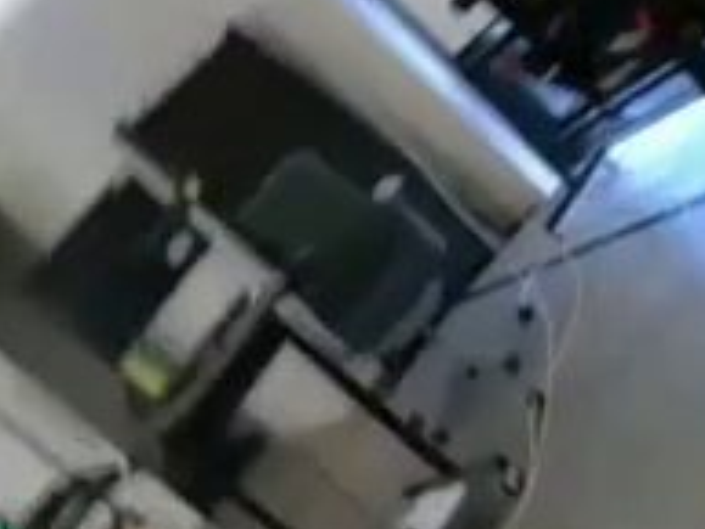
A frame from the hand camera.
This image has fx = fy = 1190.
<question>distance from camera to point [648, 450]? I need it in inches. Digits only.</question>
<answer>117.6</answer>
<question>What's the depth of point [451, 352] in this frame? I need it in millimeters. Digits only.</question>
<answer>4981</answer>
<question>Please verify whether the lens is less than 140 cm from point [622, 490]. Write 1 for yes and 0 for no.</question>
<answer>0</answer>
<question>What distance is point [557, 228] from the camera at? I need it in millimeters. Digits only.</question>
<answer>5125</answer>
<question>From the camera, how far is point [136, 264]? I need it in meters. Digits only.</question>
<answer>3.340</answer>
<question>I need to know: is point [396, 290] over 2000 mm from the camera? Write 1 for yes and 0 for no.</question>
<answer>1</answer>
